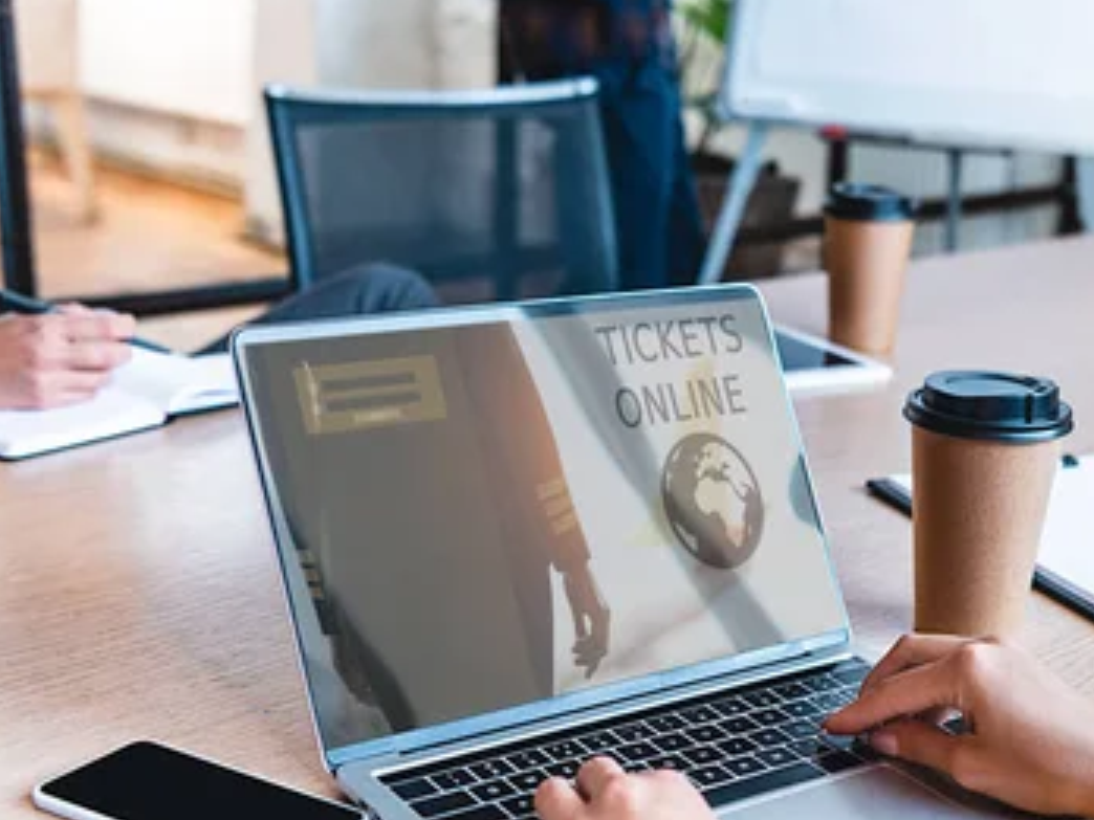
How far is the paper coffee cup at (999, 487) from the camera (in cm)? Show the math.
Edges: (987, 370), (987, 639)
Actual size: about 14.1 cm
Size in pixels = 639 - 370 = 269 px
Focal length: about 1640 px
Distance from the camera = focal length * actual size / size in pixels = 1640 * 14.1 / 269 = 86.0 cm
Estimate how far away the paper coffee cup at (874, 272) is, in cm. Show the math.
Edges: (875, 185), (848, 349)
Actual size: about 15.0 cm
Size in pixels = sqrt((875 - 848)^2 + (349 - 185)^2) = 166 px
Distance from the camera = focal length * actual size / size in pixels = 1640 * 15.0 / 166 = 148.2 cm
